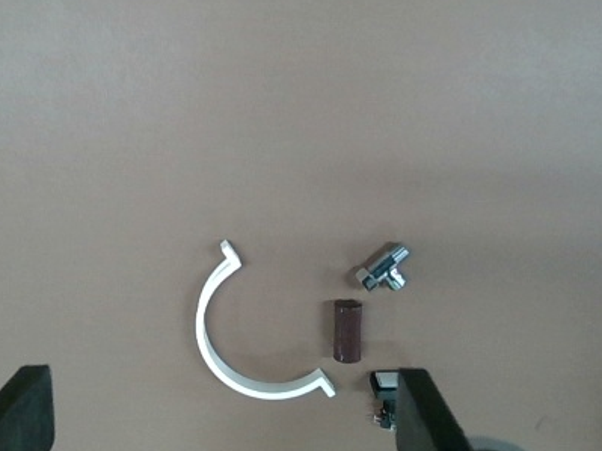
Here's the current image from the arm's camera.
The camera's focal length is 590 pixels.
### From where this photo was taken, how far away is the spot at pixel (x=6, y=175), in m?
0.577 metres from the camera.

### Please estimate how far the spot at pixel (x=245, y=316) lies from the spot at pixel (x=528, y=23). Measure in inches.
I'd say 16.7 inches.

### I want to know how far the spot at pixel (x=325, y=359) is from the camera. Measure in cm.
That's 65.3 centimetres.

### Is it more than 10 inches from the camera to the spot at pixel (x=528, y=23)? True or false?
True.

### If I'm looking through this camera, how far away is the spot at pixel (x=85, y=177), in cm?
I'd estimate 58.6 centimetres.

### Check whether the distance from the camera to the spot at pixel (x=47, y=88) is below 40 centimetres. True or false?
False.

